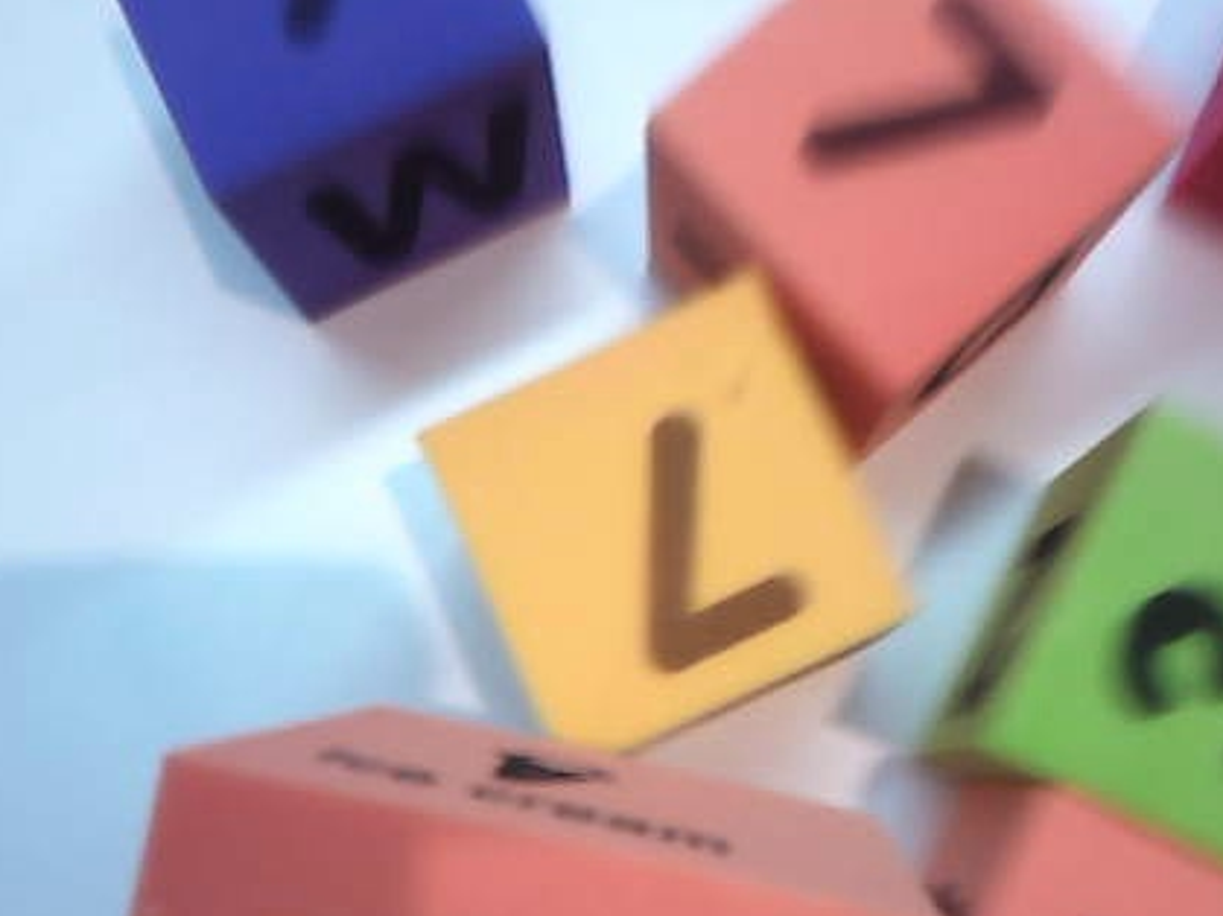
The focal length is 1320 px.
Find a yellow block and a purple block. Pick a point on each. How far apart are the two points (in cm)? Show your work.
Yellow block: at (666, 523), depth ≈ 17.1 cm
Purple block: at (342, 51), depth ≈ 17.8 cm
Offset across the image ≈ 7.7 cm
Depth offset = 17.8 - 17.1 = 0.7 cm
Total distance = √(offset across the image² + depth offset²) = √(7.7² + 0.7²) = 7.7 cm
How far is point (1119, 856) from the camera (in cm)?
16.5
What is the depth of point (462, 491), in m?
0.17
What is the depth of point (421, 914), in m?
0.08
